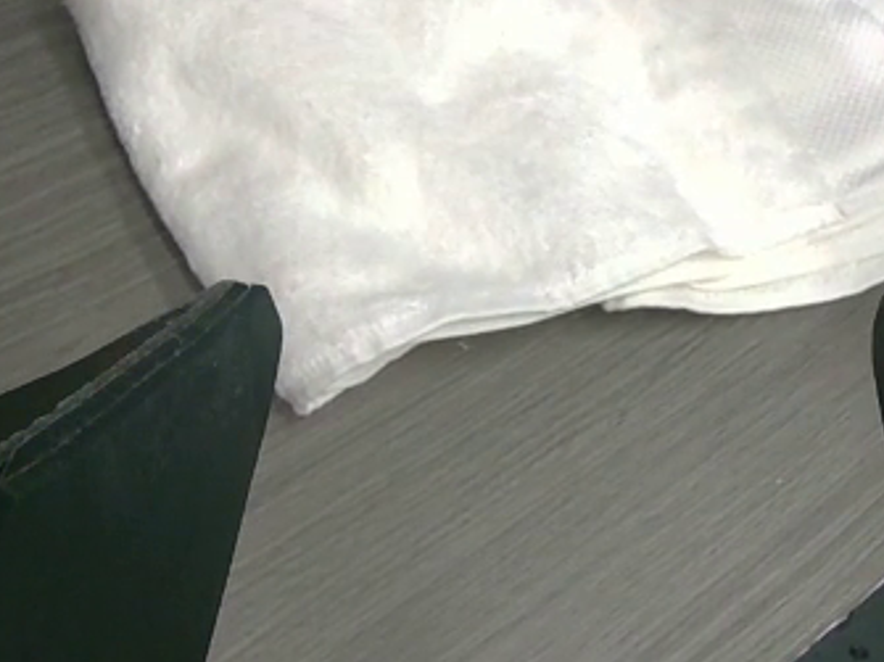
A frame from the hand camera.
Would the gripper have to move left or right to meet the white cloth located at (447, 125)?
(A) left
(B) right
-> A
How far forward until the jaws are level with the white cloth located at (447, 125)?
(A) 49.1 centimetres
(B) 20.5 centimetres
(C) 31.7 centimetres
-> B
